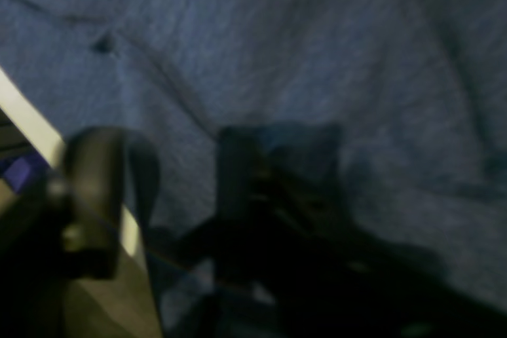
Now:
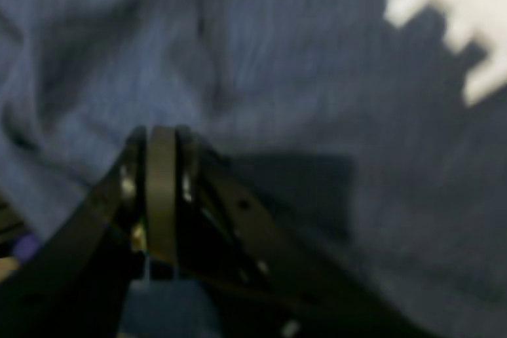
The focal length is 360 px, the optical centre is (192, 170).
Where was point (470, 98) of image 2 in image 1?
moved
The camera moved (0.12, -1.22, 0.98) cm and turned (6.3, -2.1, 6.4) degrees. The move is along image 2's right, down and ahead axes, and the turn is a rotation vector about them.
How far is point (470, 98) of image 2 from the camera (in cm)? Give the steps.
Same point in image 1: it moved, so can't triangulate
Depth ≈ 9.7 cm
